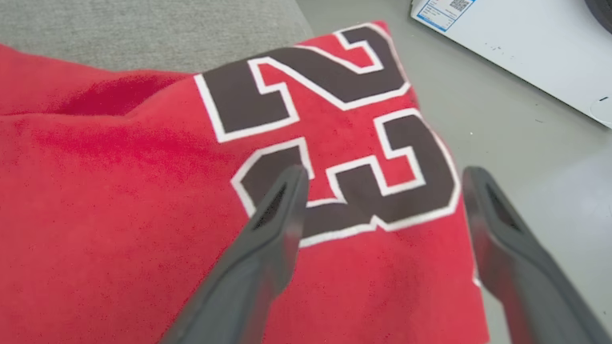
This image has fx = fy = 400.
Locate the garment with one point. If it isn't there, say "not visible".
(70, 232)
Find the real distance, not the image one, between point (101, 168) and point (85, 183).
7 mm.
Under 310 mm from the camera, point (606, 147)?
Nope.
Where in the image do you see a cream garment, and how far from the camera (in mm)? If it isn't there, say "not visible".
not visible
